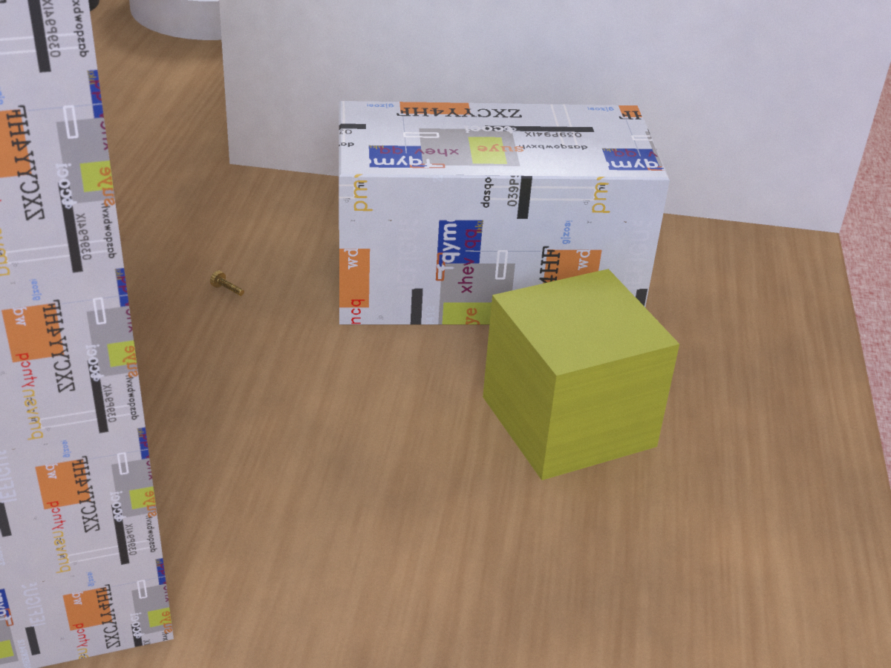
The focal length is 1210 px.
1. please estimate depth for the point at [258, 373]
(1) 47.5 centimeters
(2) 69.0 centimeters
(1)
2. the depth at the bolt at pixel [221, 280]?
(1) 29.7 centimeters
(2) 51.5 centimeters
(2)
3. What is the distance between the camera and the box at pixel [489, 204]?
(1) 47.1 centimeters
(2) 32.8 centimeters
(1)
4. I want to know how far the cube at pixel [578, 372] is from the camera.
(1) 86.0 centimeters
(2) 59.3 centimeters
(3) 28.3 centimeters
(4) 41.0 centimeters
(4)
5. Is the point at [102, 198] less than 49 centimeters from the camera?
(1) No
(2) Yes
(2)
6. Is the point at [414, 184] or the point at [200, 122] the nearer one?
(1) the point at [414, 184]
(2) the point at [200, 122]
(1)
